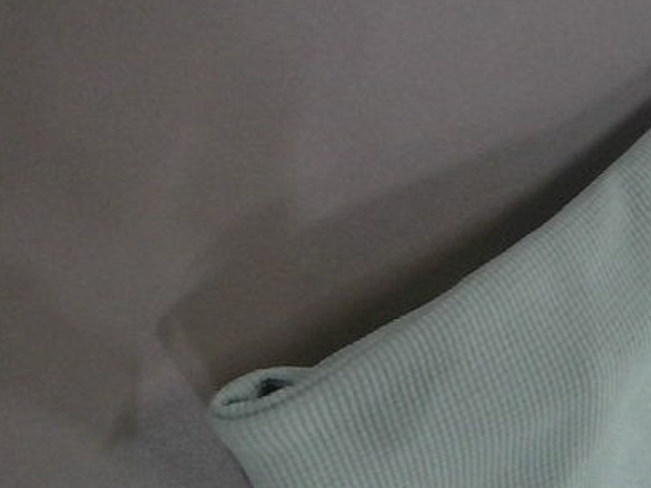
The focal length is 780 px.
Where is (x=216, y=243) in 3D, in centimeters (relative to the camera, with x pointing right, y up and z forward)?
(-2.5, 0.0, 17.9)

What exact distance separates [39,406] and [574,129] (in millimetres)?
152

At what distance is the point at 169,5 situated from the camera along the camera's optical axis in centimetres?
16.3

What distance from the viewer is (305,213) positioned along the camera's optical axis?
186 millimetres

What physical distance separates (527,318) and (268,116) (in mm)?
88

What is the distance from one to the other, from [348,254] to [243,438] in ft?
0.163

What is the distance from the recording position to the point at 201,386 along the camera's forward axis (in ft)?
0.608

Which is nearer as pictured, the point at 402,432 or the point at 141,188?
the point at 141,188

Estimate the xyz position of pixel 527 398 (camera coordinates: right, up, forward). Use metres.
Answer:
(0.054, -0.041, 0.208)

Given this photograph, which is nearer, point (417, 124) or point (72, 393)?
point (72, 393)

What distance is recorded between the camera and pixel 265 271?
0.608 feet

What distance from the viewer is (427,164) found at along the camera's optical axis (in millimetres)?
197

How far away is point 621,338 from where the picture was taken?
0.222 metres

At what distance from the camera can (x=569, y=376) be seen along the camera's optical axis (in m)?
0.214

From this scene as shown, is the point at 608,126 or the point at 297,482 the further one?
the point at 608,126

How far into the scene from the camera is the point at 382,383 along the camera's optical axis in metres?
0.190

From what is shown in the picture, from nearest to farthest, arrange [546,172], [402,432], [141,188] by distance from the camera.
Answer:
[141,188], [402,432], [546,172]

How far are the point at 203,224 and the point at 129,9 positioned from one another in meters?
0.049

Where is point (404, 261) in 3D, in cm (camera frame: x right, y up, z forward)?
(2.0, -0.4, 20.1)

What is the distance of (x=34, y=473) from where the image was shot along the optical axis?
0.572 feet

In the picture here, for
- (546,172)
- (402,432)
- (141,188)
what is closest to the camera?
(141,188)

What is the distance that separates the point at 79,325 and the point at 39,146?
0.129 ft
